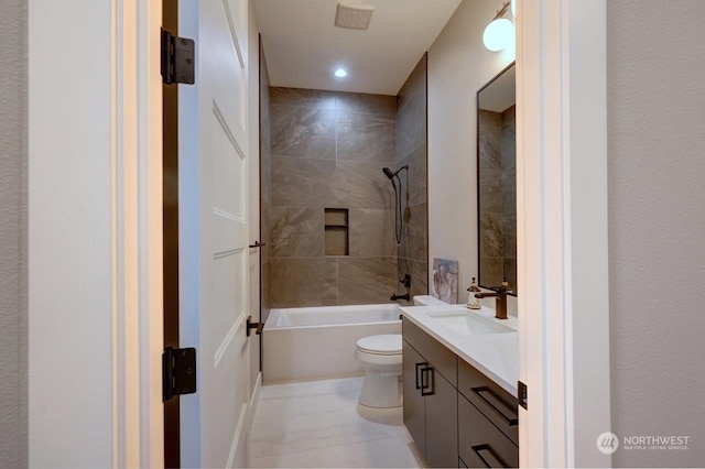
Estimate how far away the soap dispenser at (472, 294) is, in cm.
186.7
